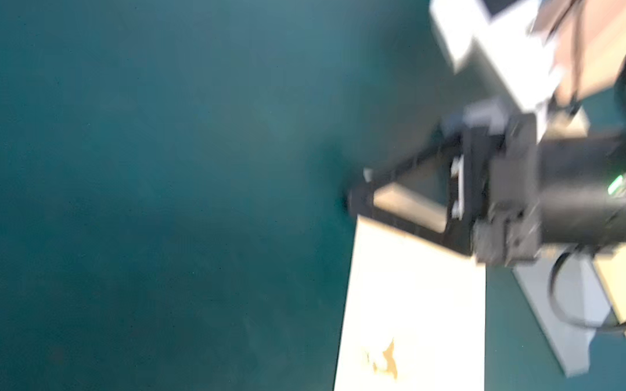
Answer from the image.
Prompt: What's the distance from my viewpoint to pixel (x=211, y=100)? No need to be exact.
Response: approx. 230 mm

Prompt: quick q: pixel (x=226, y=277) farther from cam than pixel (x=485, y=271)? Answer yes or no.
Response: no

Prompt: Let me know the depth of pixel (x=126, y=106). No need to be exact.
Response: approx. 210 mm

